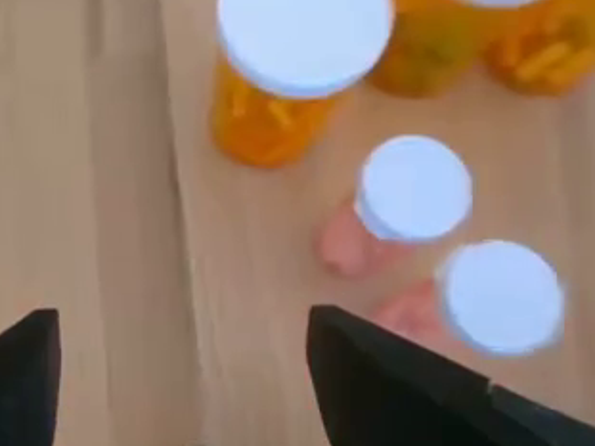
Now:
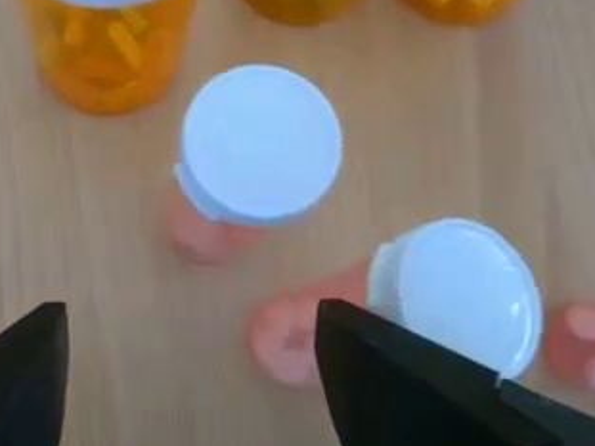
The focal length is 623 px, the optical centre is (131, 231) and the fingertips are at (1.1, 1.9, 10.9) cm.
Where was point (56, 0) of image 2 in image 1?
[263, 92]
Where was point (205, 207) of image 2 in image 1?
[377, 231]
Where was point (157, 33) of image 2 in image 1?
[309, 108]
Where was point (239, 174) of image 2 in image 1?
[404, 209]
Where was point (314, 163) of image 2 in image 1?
[451, 200]
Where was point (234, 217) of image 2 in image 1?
[400, 237]
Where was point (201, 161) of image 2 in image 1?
[381, 200]
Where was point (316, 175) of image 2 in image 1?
[453, 209]
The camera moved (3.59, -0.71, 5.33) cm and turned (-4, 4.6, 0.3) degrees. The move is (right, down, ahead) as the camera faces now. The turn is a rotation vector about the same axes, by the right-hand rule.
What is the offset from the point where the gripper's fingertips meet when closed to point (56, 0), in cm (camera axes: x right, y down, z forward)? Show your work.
Match in image 1: (263, 92)
Lens distortion: small
Without the rotation = (263, 92) rotated by (4, -4.6, -0.3) degrees = (213, 47)
Parallax in x = 213 - 56 = 157 px
Pixels from centre = 213 - 131 = 82 px
Depth = (focal length × move right - pixels from centre × move ahead) / parallax = (623 × 3.59 - 82 × 5.33) / 157 = (2236.57 - 437.06) / 157 = 1799.51 / 157 = 11.5 cm
Right of the camera = (x - centre x) × depth / focal length = (56 - 131) × 11.5 / 623 = -1.4 cm
Down from the camera = (y - centre y) × depth / focal length = (0 - 231) × 11.5 / 623 = -4.3 cm
Offset = (right, down, depth) - fingertips = (-1.4, -4.3, 11.5) - (1.1, 1.9, 10.9) = (-2.5, -6.2, 0.6) cm
Between the fingers? no
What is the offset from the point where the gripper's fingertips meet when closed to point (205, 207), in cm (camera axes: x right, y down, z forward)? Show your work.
Match in image 1: (377, 231)
Lens distortion: small
Without the rotation = (377, 231) rotated by (4, -4.6, -0.3) degrees = (321, 187)
Parallax in x = 321 - 205 = 116 px
Pixels from centre = 321 - 131 = 190 px
Depth = (focal length × move right - pixels from centre × move ahead) / parallax = (623 × 3.59 - 190 × 5.33) / 116 = (2236.57 - 1012.7) / 116 = 1223.87 / 116 = 10.6 cm
Right of the camera = (x - centre x) × depth / focal length = (205 - 131) × 10.6 / 623 = 1.3 cm
Down from the camera = (y - centre y) × depth / focal length = (207 - 231) × 10.6 / 623 = -0.4 cm
Offset = (right, down, depth) - fingertips = (1.3, -0.4, 10.6) - (1.1, 1.9, 10.9) = (0.2, -2.3, -0.3) cm
Between the fingers? no
